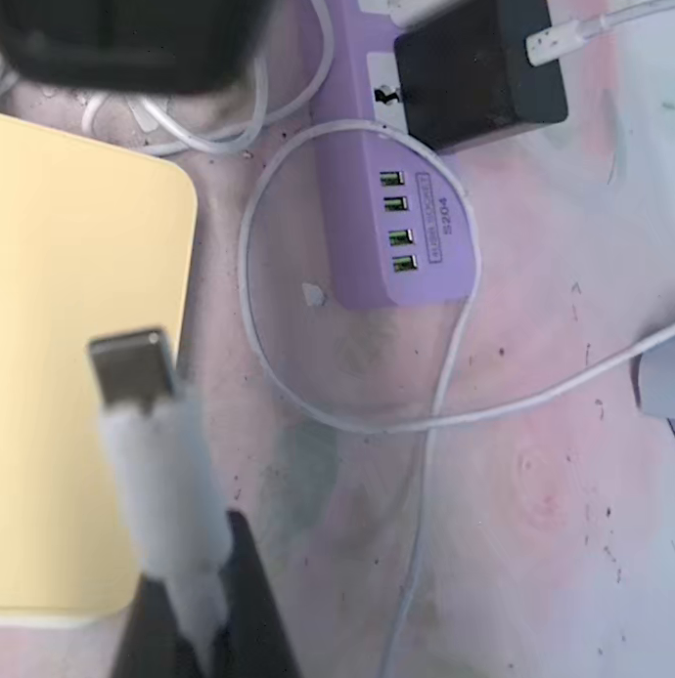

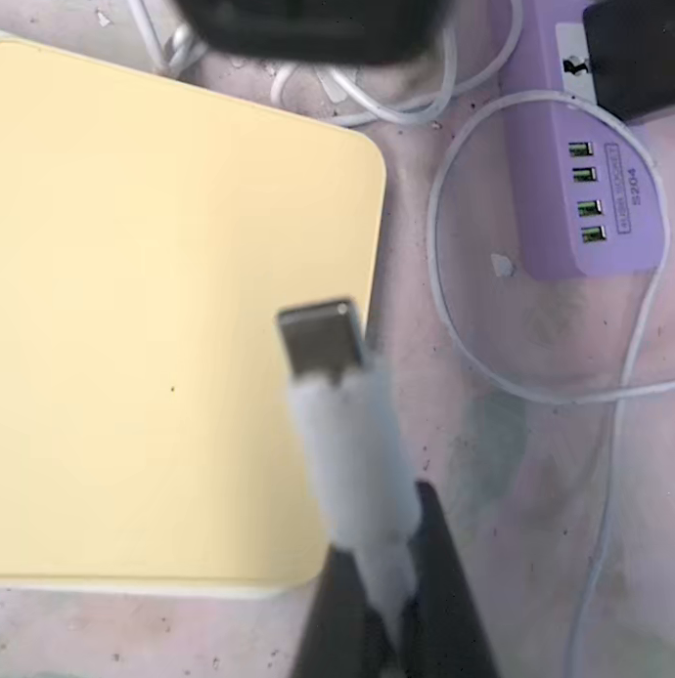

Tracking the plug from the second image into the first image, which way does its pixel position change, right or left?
Left

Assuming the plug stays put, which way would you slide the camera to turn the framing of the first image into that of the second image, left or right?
Left

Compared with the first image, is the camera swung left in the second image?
Yes

